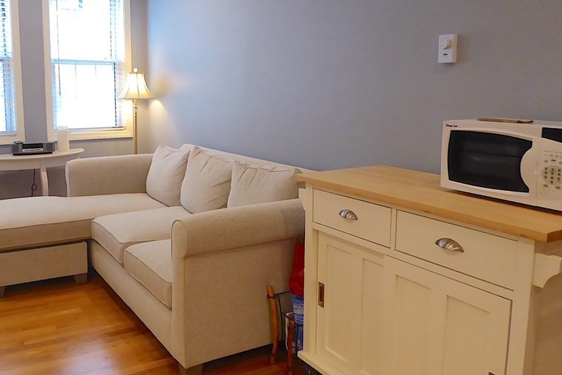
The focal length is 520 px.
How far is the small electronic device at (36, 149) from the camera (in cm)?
449.8
